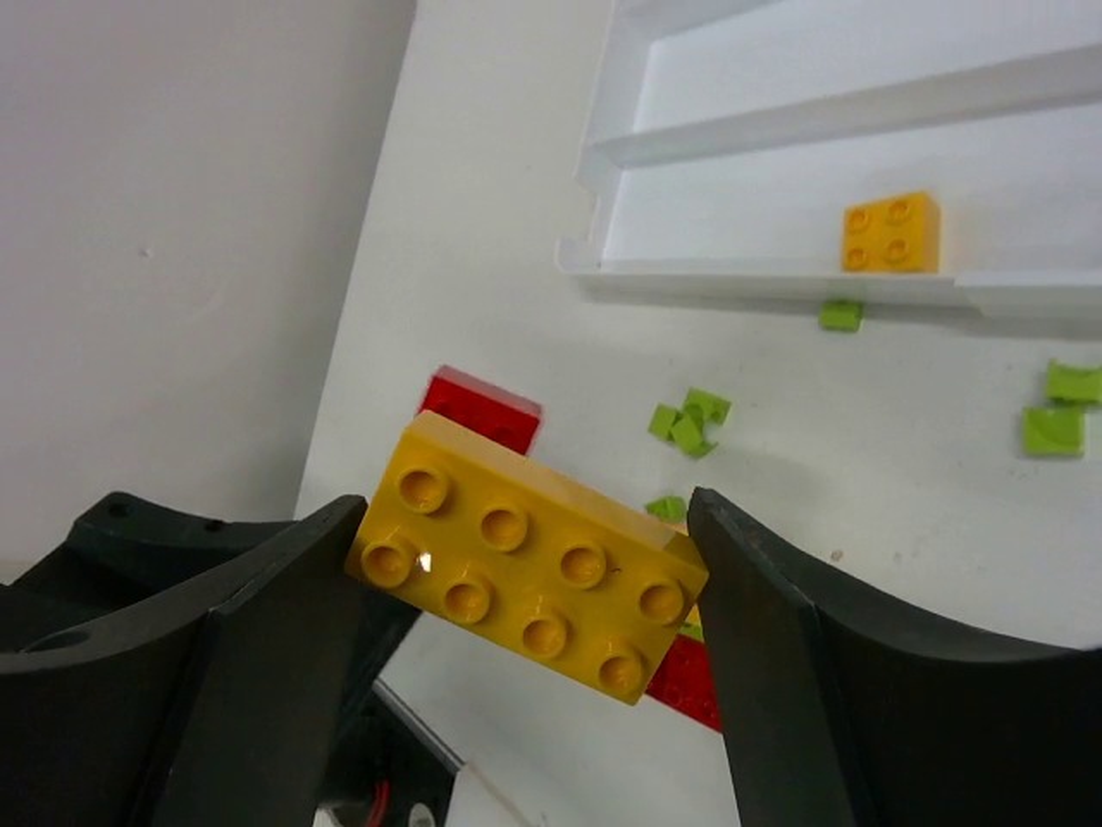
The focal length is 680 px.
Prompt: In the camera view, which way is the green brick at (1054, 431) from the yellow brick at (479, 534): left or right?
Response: Right

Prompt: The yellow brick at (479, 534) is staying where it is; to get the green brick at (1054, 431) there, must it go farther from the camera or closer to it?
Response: Closer

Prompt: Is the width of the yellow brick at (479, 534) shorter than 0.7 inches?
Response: No

